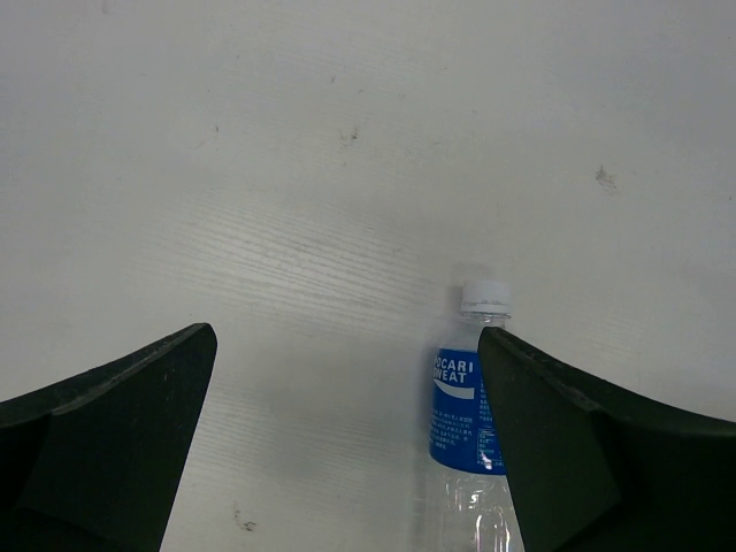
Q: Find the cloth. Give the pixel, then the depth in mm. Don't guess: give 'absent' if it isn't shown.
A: absent
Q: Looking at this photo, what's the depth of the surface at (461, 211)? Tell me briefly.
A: Its depth is about 322 mm.
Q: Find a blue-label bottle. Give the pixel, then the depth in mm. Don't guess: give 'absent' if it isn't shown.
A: (466, 424), 256 mm
